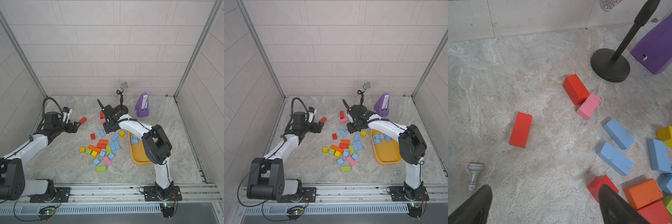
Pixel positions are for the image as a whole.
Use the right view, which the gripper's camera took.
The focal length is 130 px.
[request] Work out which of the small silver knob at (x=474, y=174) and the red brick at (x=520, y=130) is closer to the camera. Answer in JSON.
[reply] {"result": "small silver knob"}
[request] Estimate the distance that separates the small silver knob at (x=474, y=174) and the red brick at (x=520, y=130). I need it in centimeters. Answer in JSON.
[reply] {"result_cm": 9.3}
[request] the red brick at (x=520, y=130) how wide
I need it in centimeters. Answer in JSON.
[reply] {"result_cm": 2.8}
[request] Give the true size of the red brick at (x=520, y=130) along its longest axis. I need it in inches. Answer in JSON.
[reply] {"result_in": 2.3}
